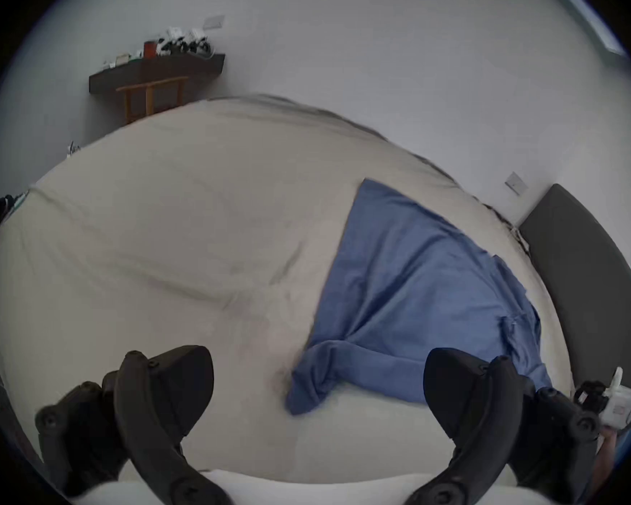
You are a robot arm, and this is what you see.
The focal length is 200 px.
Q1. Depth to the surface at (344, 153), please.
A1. 0.587 metres

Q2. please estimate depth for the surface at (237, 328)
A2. 0.186 metres

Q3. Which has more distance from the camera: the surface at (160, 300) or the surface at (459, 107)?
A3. the surface at (459, 107)

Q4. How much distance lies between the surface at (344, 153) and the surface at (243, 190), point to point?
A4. 0.394 metres

